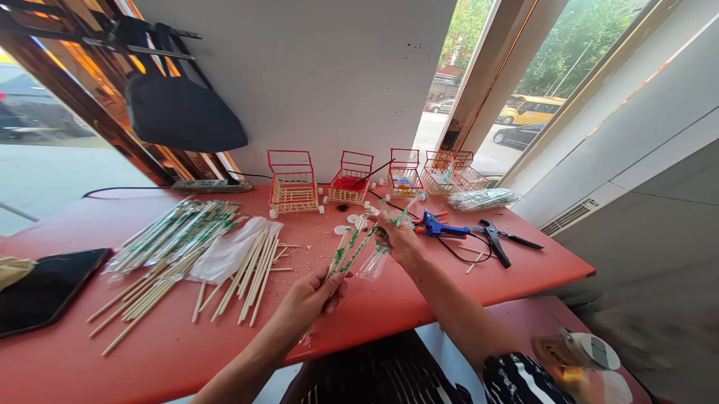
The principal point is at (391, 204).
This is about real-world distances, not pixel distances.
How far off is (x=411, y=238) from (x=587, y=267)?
486 millimetres

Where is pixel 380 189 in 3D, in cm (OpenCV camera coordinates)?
(-3.8, -7.0, 63.4)

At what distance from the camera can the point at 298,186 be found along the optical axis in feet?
1.75

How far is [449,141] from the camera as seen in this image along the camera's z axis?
103.4 centimetres

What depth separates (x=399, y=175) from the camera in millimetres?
619

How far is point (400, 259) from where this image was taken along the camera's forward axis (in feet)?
1.02

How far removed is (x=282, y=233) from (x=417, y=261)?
0.33 meters

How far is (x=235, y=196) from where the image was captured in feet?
1.72

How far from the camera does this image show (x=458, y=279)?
1.231 ft

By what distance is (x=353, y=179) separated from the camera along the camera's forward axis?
0.56 metres

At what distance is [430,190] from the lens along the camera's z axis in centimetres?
62.5

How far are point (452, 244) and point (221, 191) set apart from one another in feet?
2.23

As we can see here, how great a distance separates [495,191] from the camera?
24.38 inches

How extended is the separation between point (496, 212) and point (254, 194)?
0.79m

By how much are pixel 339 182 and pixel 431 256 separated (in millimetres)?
380

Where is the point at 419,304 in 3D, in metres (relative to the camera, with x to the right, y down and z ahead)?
(0.049, 0.227, 0.306)

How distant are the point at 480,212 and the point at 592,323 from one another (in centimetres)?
90.1

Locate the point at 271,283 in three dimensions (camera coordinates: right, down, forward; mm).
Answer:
(-213, 189, 321)
